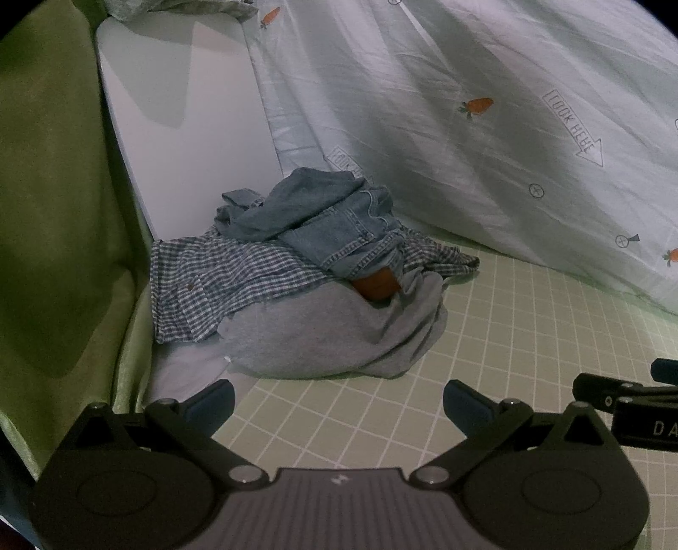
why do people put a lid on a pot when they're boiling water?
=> it keeps the heat in so the water boils faster.
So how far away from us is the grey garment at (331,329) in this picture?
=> 16.0 inches
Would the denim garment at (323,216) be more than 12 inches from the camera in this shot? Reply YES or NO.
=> YES
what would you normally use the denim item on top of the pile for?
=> wearing as clothing
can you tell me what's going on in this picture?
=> a gripper is facing a crumpled pile of clothes on a pale green grid surface, with a white printed cloth behind it and green fabric on the left.
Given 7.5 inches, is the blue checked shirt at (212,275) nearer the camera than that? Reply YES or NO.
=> NO
